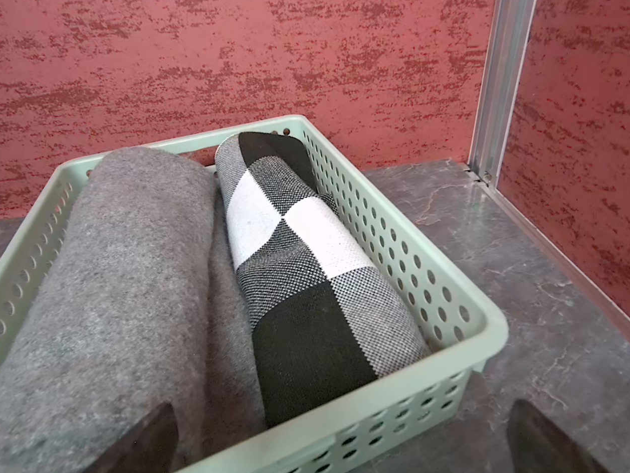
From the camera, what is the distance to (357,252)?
236 millimetres

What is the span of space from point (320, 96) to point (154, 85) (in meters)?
0.193

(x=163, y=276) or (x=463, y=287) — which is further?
(x=163, y=276)

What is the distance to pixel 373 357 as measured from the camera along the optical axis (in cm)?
17.9

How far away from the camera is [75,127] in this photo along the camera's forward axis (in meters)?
0.420

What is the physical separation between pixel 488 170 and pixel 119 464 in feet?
1.667

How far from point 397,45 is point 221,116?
0.756ft

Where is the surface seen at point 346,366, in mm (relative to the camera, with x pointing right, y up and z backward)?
(17, -64, -179)

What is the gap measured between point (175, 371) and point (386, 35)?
0.397 m

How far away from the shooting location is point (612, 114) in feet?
0.937

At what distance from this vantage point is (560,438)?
0.074 metres

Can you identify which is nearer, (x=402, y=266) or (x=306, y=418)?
(x=306, y=418)

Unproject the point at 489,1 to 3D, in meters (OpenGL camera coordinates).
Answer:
(0.210, 0.262, -0.388)

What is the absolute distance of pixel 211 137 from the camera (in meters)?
0.389

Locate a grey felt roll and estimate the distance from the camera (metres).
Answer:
[122,276], 0.210 metres

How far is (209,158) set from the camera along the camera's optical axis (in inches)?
15.66

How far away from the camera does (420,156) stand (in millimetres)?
486

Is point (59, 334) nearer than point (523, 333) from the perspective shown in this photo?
Yes
